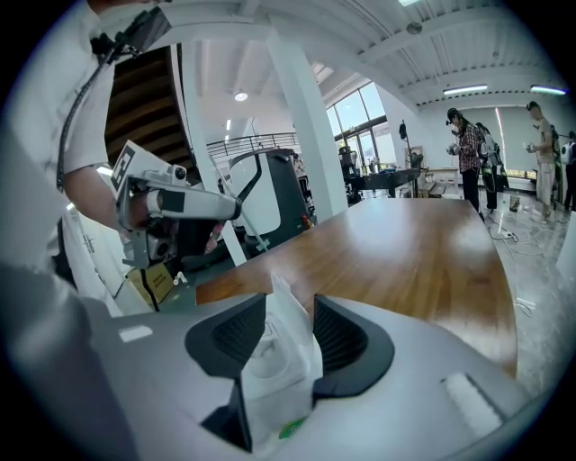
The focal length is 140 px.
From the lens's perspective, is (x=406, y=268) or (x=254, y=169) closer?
(x=406, y=268)

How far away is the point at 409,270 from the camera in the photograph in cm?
20.3

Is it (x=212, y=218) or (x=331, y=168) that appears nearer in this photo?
(x=212, y=218)

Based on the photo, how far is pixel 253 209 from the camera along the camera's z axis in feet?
4.218

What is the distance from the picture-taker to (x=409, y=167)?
12.543 ft

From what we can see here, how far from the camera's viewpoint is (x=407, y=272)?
0.663 feet

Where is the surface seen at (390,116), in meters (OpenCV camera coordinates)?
(3.750, -4.135, 3.493)

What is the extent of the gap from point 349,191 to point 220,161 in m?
5.653

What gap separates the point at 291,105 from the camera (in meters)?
0.957

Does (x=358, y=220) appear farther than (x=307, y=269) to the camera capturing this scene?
Yes

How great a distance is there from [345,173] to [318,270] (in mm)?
3403

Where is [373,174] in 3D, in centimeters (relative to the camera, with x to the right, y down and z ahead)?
(82.2, -52.5, 116.4)

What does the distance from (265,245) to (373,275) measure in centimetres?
96.8

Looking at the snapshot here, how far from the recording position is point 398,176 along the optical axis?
1054 mm

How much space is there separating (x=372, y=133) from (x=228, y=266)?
701.4 cm

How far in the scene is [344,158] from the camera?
296.9cm

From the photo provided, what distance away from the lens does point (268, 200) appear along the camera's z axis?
1.298m

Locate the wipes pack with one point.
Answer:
[274, 378]
